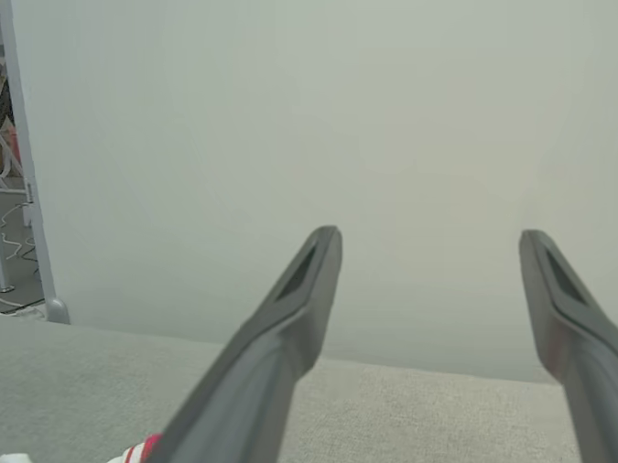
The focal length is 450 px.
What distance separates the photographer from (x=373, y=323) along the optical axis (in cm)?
69.4

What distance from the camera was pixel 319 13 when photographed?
1.893 feet

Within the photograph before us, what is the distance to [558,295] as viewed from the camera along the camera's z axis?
0.254 feet

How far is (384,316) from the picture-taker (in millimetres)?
682

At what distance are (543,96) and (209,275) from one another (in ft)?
1.884

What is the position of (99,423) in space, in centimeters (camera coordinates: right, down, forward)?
(-16.6, 15.5, 41.9)

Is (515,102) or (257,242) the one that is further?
(257,242)

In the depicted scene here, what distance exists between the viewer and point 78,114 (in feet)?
2.566

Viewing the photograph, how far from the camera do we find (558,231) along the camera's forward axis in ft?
1.784

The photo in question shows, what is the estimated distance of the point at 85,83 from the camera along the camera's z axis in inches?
29.81

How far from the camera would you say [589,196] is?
515 millimetres

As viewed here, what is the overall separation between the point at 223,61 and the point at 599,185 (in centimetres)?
53.7

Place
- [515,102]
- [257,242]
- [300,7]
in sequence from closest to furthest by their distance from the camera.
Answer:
[515,102]
[300,7]
[257,242]

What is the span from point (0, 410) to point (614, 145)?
679 mm

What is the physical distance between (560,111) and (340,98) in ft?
0.949

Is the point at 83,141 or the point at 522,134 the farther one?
the point at 83,141

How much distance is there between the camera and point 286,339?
0.087 metres

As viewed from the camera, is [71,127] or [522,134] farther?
[71,127]

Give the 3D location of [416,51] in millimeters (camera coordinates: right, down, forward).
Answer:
(133, -229, 544)

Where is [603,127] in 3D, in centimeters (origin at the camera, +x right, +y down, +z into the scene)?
(35.9, -12.7, 48.3)

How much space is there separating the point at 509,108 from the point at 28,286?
61.13 inches

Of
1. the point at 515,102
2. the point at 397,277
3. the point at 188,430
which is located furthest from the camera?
the point at 397,277

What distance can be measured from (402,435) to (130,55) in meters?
0.637
